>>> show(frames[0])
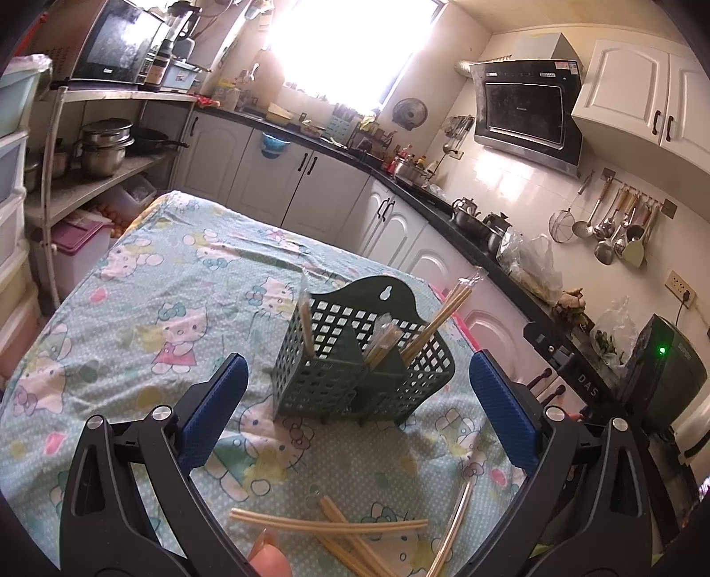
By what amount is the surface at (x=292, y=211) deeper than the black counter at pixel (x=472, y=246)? 3.2 ft.
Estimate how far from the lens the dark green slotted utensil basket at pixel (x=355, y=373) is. 0.8 ft.
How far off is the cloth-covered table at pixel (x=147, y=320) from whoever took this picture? 0.9 ft.
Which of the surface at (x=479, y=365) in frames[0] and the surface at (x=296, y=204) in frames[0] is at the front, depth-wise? The surface at (x=479, y=365) in frames[0].
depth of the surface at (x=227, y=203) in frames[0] 5.3 ft.
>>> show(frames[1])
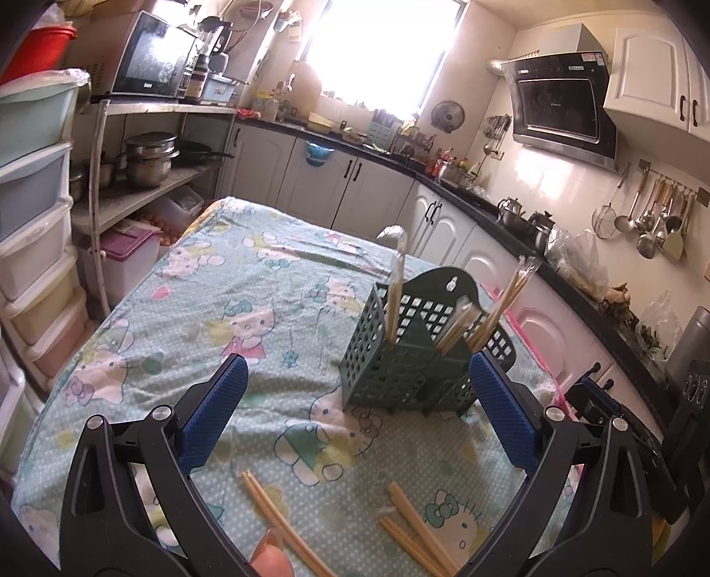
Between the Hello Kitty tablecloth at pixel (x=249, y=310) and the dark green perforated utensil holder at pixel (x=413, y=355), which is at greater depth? The Hello Kitty tablecloth.
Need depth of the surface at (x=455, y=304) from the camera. 1.0 ft.
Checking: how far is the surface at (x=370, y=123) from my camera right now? 6.5 ft.
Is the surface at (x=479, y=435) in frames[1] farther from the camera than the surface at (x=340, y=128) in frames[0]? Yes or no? No.
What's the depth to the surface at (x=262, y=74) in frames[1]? 5.3 ft.
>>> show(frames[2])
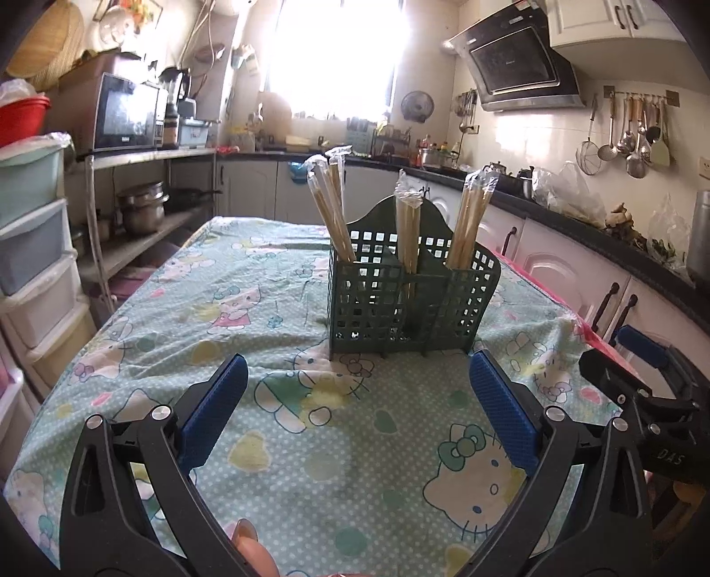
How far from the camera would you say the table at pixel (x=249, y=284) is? 1.3 ft.
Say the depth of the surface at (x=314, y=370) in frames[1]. 1.0 ft.
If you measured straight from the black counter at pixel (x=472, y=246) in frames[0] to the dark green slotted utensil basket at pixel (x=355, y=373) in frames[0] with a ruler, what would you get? 2.3 ft.
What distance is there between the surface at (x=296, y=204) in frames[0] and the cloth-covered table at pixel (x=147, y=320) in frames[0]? 5.2 ft.
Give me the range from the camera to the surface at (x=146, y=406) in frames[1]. 0.6 ft.
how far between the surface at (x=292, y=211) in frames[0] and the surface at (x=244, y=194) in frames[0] 1.1 ft.
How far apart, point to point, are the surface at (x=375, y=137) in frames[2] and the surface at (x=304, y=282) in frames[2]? 6.8 ft.
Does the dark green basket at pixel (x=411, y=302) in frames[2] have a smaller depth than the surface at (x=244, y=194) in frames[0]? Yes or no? Yes.
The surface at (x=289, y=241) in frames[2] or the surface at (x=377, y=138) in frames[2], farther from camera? The surface at (x=377, y=138) in frames[2].
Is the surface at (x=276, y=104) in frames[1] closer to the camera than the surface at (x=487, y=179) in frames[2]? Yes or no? No.
